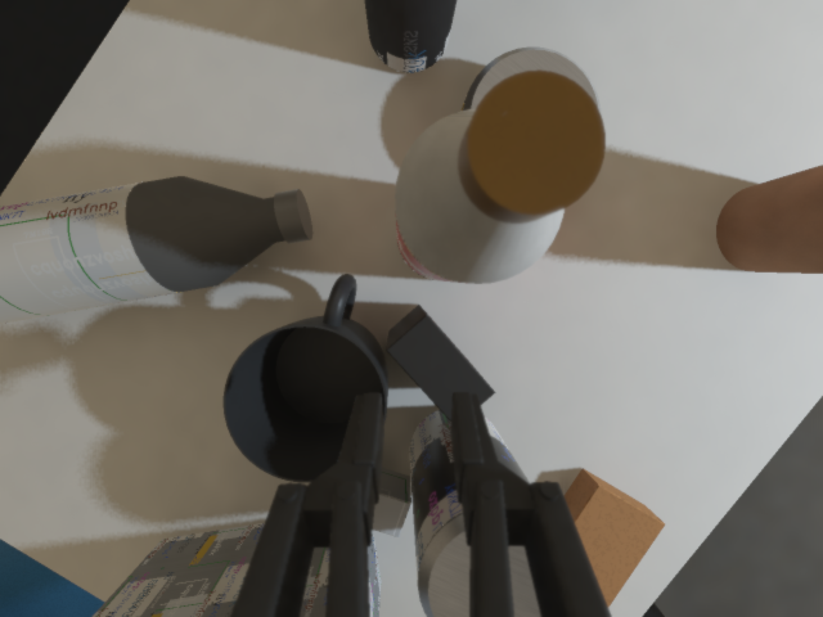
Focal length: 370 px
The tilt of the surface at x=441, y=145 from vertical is 27 degrees.
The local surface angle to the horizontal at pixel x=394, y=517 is 0 degrees.
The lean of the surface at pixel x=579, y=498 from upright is 1 degree.
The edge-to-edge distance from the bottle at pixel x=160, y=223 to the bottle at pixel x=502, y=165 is 52 millimeters.
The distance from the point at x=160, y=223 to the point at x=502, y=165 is 183 millimeters.
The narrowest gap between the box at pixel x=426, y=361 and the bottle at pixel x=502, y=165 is 19 millimeters.
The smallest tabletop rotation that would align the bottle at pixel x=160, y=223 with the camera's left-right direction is 10 degrees.
